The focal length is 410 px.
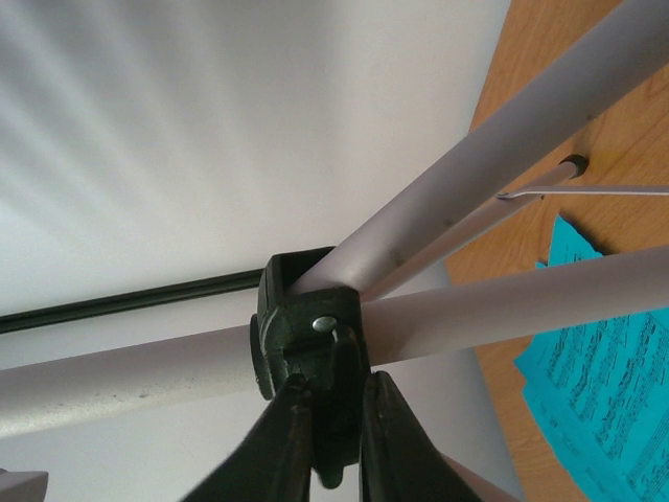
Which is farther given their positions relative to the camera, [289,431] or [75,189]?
[75,189]

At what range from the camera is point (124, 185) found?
55.3cm

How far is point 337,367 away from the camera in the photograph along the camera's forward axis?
0.085 meters

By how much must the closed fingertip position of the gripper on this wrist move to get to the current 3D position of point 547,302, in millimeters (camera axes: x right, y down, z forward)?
(61, -17, 24)

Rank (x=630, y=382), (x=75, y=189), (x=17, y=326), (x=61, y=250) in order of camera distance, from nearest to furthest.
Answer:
(x=630, y=382), (x=75, y=189), (x=61, y=250), (x=17, y=326)

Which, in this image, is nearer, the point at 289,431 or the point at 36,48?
the point at 289,431

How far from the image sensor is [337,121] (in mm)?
523

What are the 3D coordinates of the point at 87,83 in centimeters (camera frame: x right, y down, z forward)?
(-25.0, -16.8, 41.0)

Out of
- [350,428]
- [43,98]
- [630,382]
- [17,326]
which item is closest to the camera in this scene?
[350,428]

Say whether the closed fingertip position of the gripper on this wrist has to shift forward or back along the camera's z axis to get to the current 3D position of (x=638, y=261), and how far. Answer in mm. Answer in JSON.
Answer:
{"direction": "forward", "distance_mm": 25}

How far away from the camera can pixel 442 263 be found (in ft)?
2.843

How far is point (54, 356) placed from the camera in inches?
31.73

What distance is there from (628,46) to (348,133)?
48.7 centimetres

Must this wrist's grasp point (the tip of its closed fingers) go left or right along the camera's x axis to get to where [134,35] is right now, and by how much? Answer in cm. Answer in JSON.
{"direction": "left", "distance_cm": 18.8}

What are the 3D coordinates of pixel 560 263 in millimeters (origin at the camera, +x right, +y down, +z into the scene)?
(222, 14, 397)

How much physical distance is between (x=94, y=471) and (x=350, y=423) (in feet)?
2.713

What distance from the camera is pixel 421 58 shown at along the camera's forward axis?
0.462 metres

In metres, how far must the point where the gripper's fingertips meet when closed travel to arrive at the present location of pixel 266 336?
0.021

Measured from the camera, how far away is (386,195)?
68.8 centimetres

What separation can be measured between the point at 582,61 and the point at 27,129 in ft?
1.763

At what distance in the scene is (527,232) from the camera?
1.501ft

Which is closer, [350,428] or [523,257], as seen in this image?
[350,428]

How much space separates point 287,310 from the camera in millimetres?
92

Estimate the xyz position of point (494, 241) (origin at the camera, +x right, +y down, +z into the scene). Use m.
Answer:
(0.214, -0.011, 0.543)

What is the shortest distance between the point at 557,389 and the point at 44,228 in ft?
2.351

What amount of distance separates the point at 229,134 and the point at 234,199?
0.136 m

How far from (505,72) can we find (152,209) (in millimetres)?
507
